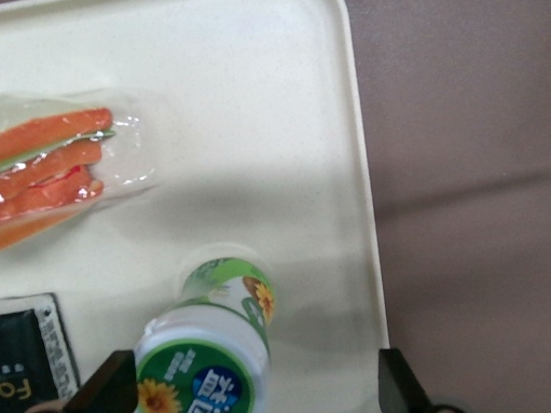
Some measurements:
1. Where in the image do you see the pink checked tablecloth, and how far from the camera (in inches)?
The camera can't see the pink checked tablecloth from here.
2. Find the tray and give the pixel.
(262, 113)
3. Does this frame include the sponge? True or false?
False
